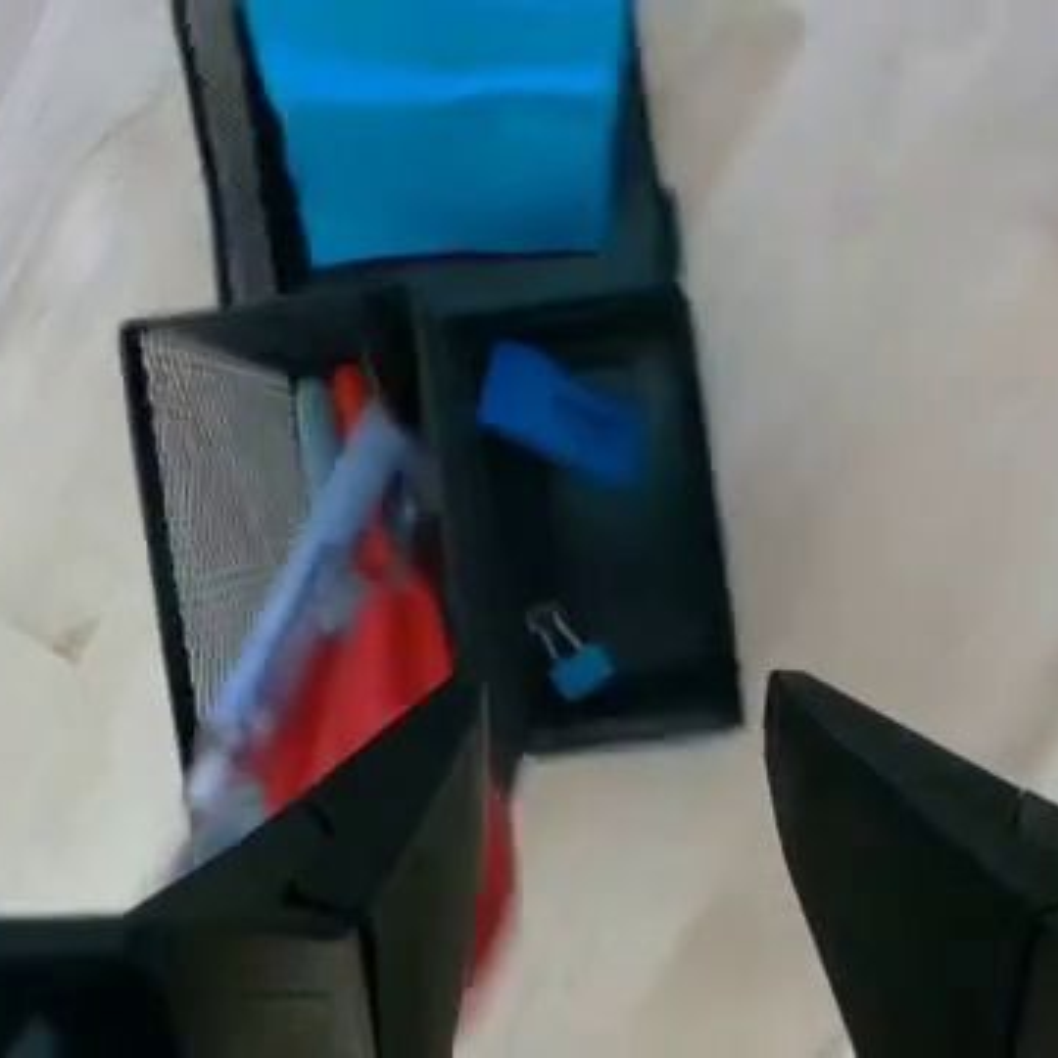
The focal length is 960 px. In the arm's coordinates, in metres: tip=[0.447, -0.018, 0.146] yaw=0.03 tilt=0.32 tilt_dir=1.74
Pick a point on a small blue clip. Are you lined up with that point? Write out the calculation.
Small blue clip: at (571, 653)
Going straight down, the gripper lands at: (597, 593)
Offset right in the image ≈ -0.006 m
Offset up in the image ≈ -0.016 m
Image right, in the arm's axes = (cos(yaw), sin(yaw)) = (cos(0.03), sin(0.03)) = (1.000, 0.030)
Image up, in the arm's axes = (-sin(yaw), cos(yaw)) = (-0.030, 1.000)
Move = offset right * image right + offset up * image up = -0.006 * (1.000, 0.030) + (-0.016) * (-0.030, 1.000) = (-0.006, -0.016) m
Target = tip + move = (0.447, -0.018) + (-0.006, -0.016) = (0.441, -0.034) m
Distance to move = sqrt((-0.006)^2 + (-0.016)^2) = 0.017 m
Lined up (within 0.02 m)? 0.017 < 0.02, so yes
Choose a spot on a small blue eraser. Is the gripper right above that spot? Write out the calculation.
Small blue eraser: at (559, 412)
Going straight down, the gripper lands at: (597, 593)
Offset right in the image ≈ -0.010 m
Offset up in the image ≈ 0.046 m
Image right, in the arm's axes = (cos(yaw), sin(yaw)) = (cos(0.03), sin(0.03)) = (1.000, 0.030)
Image up, in the arm's axes = (-sin(yaw), cos(yaw)) = (-0.030, 1.000)
Move = offset right * image right + offset up * image up = -0.010 * (1.000, 0.030) + 0.046 * (-0.030, 1.000) = (-0.011, 0.046) m
Target = tip + move = (0.447, -0.018) + (-0.011, 0.046) = (0.436, 0.028) m
Distance to move = sqrt((-0.011)^2 + 0.046^2) = 0.047 m
Lined up (within 0.02 m)? 0.047 >= 0.02, so no
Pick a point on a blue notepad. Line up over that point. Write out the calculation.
Blue notepad: at (436, 119)
Going straight down, the gripper lands at: (597, 593)
Offset right in the image ≈ -0.035 m
Offset up in the image ≈ 0.106 m
Image right, in the arm's axes = (cos(yaw), sin(yaw)) = (cos(0.03), sin(0.03)) = (1.000, 0.030)
Image up, in the arm's axes = (-sin(yaw), cos(yaw)) = (-0.030, 1.000)
Move = offset right * image right + offset up * image up = -0.035 * (1.000, 0.030) + 0.106 * (-0.030, 1.000) = (-0.038, 0.105) m
Target = tip + move = (0.447, -0.018) + (-0.038, 0.105) = (0.409, 0.087) m
Distance to move = sqrt((-0.038)^2 + 0.105^2) = 0.112 m
Already lined up (within 0.02 m)? 0.112 >= 0.02, so no
